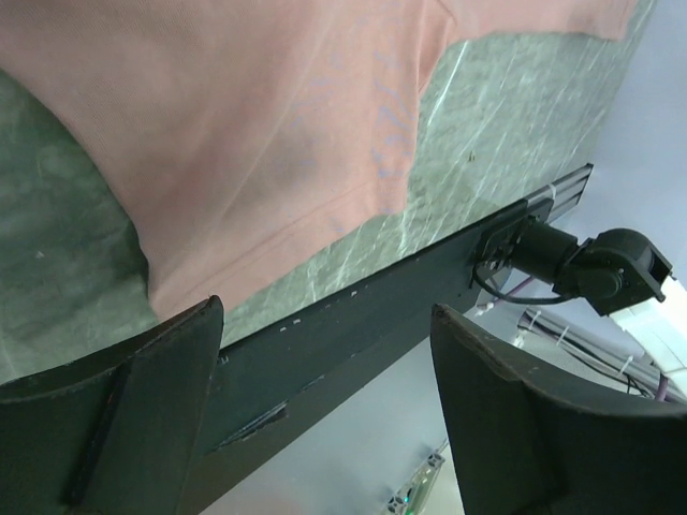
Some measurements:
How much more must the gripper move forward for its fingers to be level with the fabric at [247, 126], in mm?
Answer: 69 mm
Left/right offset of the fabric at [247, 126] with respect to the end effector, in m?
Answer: 0.034 m left
